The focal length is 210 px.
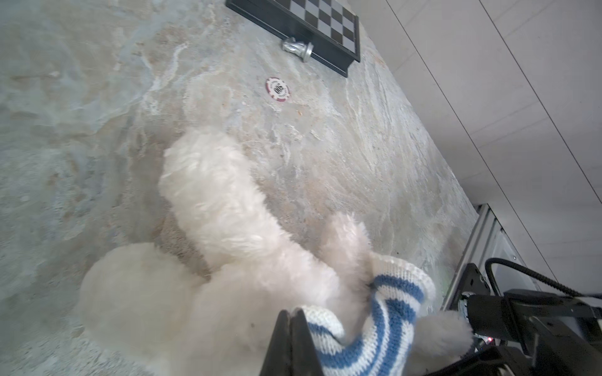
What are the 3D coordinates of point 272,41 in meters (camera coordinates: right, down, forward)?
(-0.031, -0.257, 0.363)

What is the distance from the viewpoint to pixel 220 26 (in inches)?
12.65

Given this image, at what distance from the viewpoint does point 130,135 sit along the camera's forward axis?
0.744 ft

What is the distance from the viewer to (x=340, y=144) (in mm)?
372

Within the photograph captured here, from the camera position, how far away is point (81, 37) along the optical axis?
23.1 cm

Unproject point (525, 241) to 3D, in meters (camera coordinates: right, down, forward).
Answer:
(0.612, 0.098, 0.545)

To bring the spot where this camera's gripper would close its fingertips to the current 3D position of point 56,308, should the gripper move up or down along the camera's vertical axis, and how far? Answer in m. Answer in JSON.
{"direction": "down", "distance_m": 0.031}

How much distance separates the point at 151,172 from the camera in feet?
0.744

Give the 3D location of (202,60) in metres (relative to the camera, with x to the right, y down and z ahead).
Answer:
(-0.122, -0.180, 0.291)

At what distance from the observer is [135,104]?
23.8 centimetres

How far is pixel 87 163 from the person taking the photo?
0.203 m

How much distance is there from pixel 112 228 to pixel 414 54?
691 millimetres

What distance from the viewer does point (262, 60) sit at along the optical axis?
1.117 feet

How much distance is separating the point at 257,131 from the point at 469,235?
20.86 inches

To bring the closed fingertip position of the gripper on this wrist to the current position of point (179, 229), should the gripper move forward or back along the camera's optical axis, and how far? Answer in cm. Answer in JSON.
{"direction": "forward", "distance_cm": 13.0}

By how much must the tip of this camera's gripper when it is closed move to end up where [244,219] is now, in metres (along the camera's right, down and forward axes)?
(-0.038, -0.036, 0.082)

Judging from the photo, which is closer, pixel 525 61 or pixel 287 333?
pixel 287 333

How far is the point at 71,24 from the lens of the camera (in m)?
0.230

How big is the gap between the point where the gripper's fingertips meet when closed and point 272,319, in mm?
54

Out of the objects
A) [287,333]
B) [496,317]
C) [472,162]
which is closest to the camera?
[287,333]

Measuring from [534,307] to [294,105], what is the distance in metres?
0.437

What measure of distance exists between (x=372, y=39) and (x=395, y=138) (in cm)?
31.2

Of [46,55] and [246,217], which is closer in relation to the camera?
[246,217]

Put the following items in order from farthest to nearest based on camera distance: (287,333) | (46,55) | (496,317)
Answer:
(496,317)
(46,55)
(287,333)

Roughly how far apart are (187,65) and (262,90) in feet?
0.342

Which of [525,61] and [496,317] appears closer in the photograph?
[496,317]

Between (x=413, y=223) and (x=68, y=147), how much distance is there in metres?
0.501
